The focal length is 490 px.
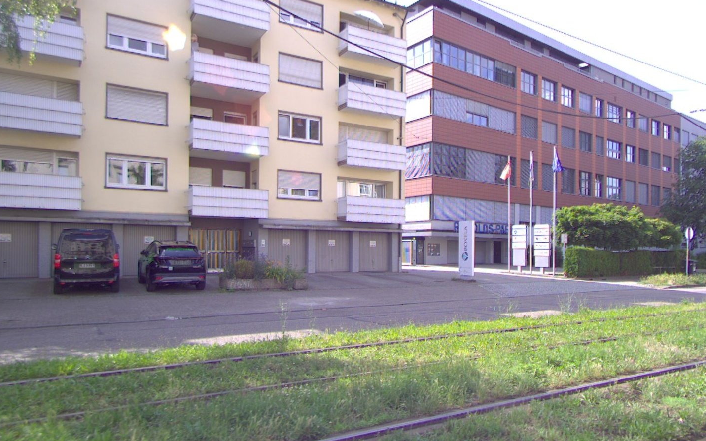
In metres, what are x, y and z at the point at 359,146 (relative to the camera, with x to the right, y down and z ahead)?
(0.33, -3.67, 25.56)

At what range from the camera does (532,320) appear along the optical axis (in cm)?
1002

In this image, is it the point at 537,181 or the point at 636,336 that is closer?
the point at 636,336

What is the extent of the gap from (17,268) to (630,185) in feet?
215

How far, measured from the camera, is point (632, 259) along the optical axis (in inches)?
1157

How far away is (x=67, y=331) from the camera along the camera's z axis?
937 centimetres

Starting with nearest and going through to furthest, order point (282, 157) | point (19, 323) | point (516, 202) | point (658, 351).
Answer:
point (658, 351) → point (19, 323) → point (282, 157) → point (516, 202)

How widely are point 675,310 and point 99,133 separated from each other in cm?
2079

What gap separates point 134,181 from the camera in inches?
827

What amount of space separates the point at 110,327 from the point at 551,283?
18.0 m

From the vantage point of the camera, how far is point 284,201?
960 inches

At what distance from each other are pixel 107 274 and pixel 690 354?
1499 cm

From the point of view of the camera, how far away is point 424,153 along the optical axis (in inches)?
1658

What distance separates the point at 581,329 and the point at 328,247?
18003 mm

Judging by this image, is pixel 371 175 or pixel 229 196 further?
pixel 371 175

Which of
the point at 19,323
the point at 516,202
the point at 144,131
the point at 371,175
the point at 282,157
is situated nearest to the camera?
the point at 19,323

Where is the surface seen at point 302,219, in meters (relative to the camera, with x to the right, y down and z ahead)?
(-2.61, -0.04, 24.85)

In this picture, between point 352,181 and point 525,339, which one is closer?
point 525,339

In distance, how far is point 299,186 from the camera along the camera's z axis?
25.4m

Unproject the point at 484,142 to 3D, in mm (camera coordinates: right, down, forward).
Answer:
(11956, -6787, 44924)

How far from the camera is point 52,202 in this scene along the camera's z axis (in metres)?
18.4

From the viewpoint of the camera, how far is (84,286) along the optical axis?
1594 cm

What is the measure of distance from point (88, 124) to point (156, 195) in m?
3.75
